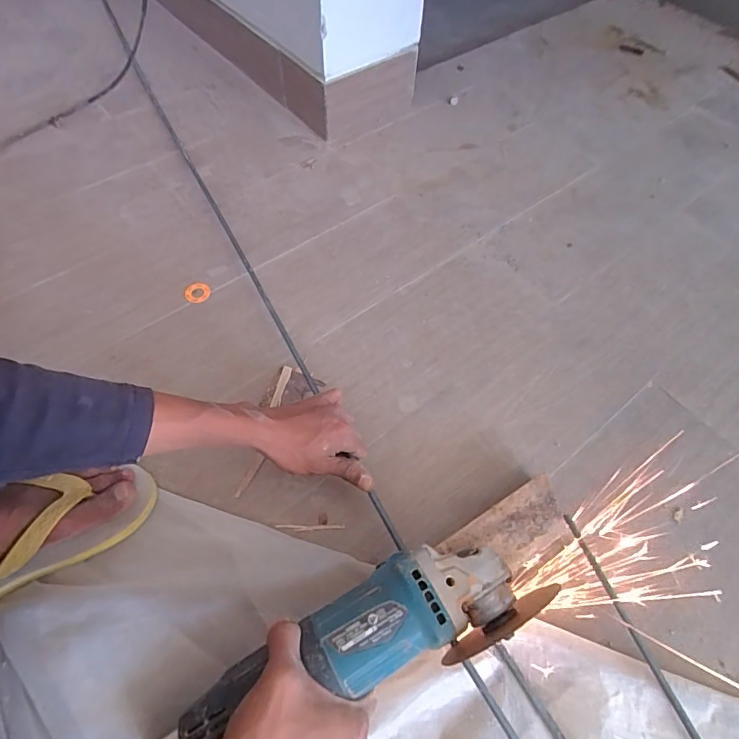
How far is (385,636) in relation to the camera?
0.299 metres

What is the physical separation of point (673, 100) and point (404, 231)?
72.9 centimetres

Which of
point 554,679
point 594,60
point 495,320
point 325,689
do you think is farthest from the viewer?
point 594,60

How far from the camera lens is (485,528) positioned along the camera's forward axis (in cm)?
41.5

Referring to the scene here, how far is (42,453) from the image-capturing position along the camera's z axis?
28.4cm

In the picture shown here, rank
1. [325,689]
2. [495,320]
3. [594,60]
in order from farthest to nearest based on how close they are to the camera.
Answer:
[594,60] → [495,320] → [325,689]

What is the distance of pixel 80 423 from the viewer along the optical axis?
0.976 feet

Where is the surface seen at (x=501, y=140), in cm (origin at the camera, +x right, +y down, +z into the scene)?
(23.9, -41.2, 79.5)

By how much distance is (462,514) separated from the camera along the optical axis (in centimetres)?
45.0

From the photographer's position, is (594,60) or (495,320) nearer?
(495,320)

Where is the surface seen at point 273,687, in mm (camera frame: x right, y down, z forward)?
(-57, 189, 262)

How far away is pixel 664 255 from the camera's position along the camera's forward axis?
66.2 cm

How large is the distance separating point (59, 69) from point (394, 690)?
1.133 metres

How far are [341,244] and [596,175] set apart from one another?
1.554 feet

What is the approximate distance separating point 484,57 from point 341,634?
1083mm

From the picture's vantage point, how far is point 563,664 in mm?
371

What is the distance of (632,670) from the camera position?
37.6cm

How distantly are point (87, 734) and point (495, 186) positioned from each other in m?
0.825

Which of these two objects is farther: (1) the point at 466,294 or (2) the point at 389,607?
(1) the point at 466,294

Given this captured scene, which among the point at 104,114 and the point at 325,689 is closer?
the point at 325,689

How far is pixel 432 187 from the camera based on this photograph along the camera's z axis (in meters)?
0.709

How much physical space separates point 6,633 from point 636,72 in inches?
54.76

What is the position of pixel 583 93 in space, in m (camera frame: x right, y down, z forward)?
(0.440, -0.568, 0.906)
